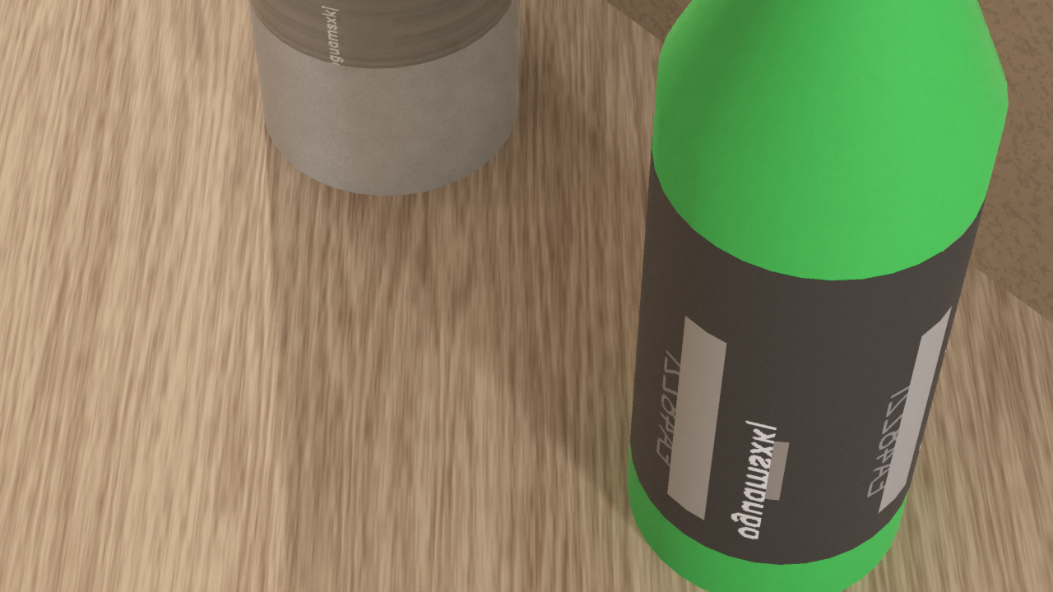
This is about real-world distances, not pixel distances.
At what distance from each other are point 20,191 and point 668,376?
178mm

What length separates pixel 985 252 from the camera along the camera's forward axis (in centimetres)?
44.6

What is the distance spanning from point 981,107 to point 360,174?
0.597 ft

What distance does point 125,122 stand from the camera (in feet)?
1.57

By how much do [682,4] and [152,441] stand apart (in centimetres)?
16.2

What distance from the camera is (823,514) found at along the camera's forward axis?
0.37m

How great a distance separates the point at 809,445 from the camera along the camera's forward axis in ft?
1.16

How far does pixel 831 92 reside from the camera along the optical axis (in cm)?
30.0

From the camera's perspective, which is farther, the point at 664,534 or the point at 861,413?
the point at 664,534

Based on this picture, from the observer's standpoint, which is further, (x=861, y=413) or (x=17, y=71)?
(x=17, y=71)

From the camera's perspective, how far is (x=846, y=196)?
12.09 inches

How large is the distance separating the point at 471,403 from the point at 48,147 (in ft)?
0.40

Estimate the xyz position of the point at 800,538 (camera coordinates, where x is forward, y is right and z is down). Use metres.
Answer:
(0.378, 0.051, 0.045)

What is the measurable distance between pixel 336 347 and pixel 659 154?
12.7 centimetres

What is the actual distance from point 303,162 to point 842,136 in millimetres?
190

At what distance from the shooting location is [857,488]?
0.37m

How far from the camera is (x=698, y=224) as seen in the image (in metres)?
0.33

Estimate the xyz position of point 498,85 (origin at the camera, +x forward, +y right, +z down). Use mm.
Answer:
(457, -6, -47)

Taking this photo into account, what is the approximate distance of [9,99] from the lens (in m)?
0.48

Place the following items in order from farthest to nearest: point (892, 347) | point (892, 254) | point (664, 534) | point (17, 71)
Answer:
point (17, 71)
point (664, 534)
point (892, 347)
point (892, 254)

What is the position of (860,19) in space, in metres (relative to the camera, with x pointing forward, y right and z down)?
(0.295, 0.048, -0.040)

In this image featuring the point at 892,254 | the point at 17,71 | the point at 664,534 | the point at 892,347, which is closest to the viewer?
the point at 892,254
